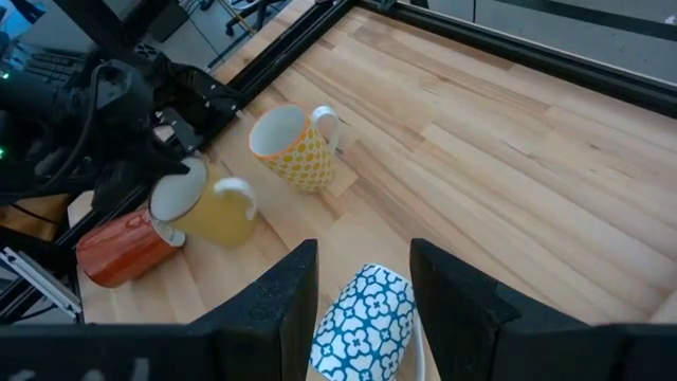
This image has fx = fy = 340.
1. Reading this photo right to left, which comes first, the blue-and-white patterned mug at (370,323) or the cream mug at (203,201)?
The blue-and-white patterned mug.
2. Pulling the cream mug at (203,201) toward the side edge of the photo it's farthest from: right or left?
Right.
